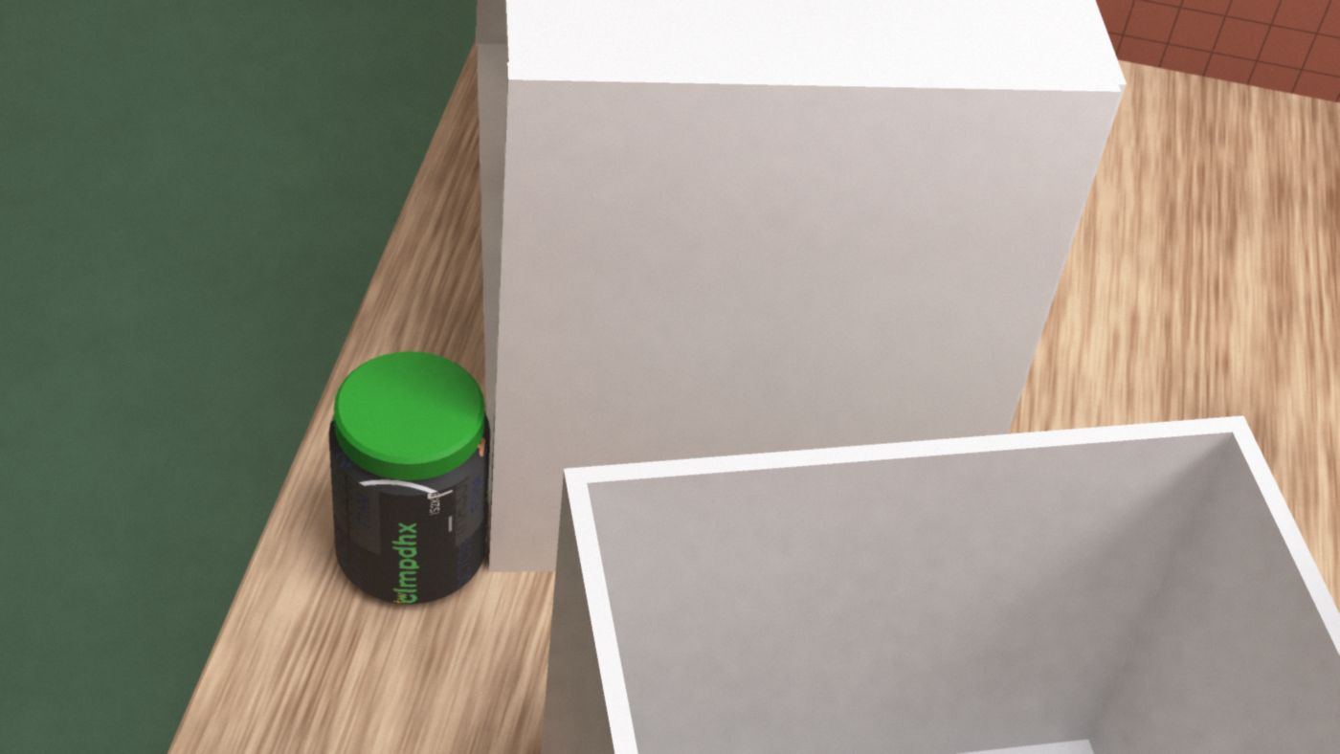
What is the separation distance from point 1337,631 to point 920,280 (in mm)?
222

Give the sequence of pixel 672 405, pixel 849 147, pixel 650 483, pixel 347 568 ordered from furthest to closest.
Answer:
pixel 347 568 → pixel 672 405 → pixel 849 147 → pixel 650 483

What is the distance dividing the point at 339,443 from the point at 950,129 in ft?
0.99

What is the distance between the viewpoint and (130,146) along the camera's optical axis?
2.07 metres

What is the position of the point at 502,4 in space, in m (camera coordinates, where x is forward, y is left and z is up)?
(1.160, 0.100, 0.222)

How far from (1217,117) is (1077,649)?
19.72 inches

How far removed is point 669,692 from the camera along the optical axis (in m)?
0.80

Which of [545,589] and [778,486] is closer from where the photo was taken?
[778,486]

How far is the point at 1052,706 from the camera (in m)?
0.86

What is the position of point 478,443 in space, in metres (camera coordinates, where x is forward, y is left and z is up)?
(0.858, 0.084, -0.029)

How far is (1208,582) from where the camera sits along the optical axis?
76.2 cm

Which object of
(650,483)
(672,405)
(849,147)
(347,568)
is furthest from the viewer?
(347,568)

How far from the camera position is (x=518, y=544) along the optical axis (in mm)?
915

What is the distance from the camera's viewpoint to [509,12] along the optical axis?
735mm

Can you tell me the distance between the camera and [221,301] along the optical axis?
1933 mm

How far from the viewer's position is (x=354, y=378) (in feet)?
2.83

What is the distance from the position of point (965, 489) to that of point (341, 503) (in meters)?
0.29

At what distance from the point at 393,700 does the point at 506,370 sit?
166mm

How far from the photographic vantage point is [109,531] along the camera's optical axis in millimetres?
1733

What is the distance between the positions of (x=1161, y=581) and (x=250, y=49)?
1.61 meters

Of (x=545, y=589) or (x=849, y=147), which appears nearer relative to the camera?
(x=849, y=147)

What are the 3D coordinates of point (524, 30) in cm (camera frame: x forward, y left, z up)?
(72.9, 5.4, 13.0)
